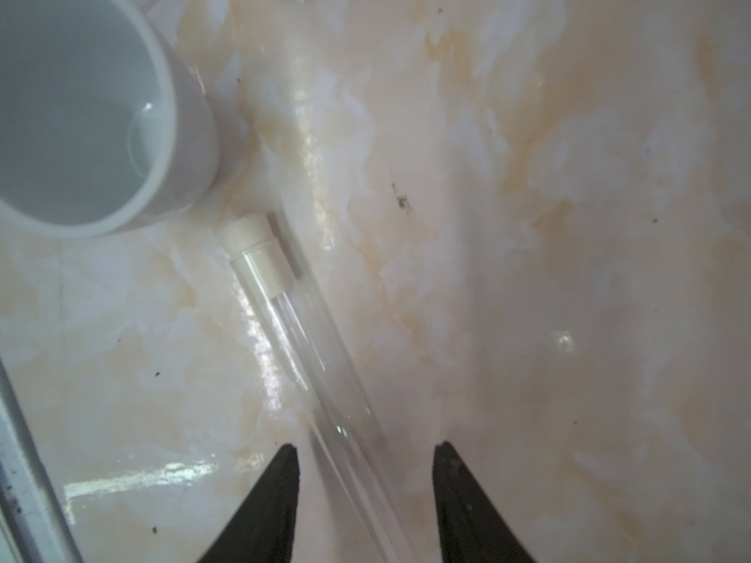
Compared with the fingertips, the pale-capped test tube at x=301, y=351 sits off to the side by 19 millimeters to the left.
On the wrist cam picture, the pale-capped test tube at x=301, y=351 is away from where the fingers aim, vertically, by 22 millimeters up.
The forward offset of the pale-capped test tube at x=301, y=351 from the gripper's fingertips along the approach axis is 22 millimeters.
